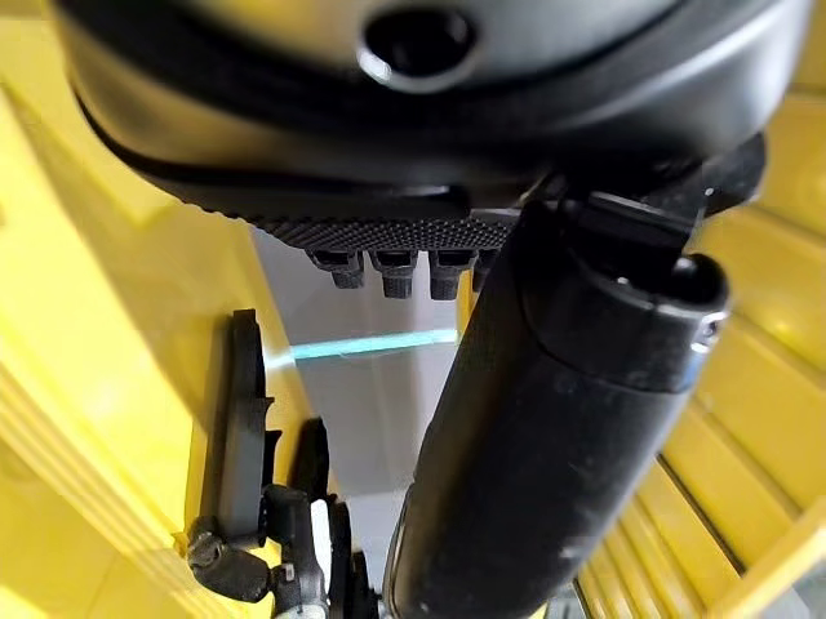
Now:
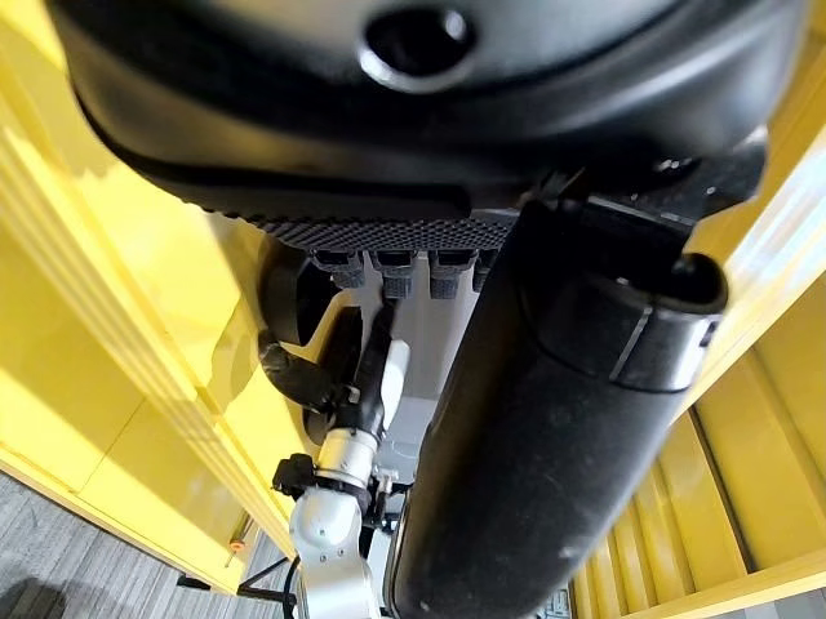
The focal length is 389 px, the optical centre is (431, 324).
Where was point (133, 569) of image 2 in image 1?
out of view
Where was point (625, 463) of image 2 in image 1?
on the gripper
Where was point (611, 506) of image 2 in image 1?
on the gripper
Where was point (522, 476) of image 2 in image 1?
on the gripper
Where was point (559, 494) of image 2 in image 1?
on the gripper
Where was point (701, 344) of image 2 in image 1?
on the gripper
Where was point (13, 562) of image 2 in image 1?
out of view
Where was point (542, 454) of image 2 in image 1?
on the gripper
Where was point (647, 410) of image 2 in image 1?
on the gripper
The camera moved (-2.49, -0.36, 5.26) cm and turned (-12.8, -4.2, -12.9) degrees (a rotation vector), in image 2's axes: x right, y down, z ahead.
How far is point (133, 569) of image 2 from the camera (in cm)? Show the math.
In image 1: out of view, so can't triangulate
Depth by eye ≈ 101.7 cm
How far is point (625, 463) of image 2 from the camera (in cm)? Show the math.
In image 1: it moves with the camera, so can't triangulate
Depth by eye ≈ 7.5 cm
